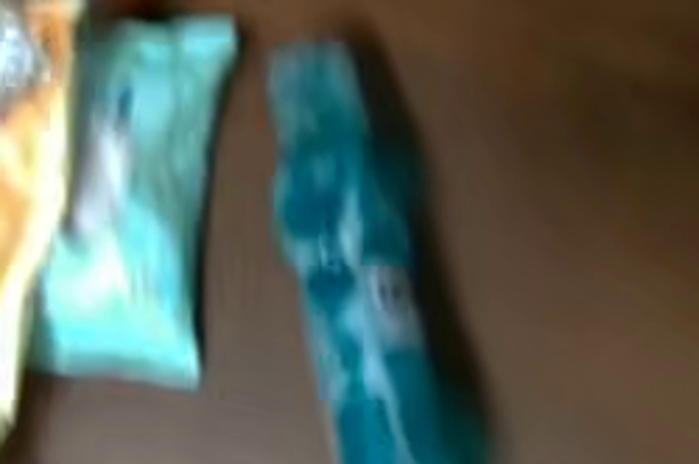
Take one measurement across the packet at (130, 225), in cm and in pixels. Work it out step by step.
Real size ≈ 12.5 cm
Opposite edges: (113, 374), (153, 27)
Size in pixels = sqrt((153 - 113)^2 + (374 - 27)^2) = 349 px
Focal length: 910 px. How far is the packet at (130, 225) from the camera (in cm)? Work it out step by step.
Depth = focal length * real size / size in pixels = 910 * 12.5 / 349 = 32.6 cm
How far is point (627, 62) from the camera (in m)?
0.341
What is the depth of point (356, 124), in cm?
30.2
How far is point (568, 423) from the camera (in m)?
0.316
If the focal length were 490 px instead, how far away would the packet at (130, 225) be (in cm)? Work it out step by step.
Depth = focal length * real size / size in pixels = 490 * 12.5 / 349 = 17.6 cm
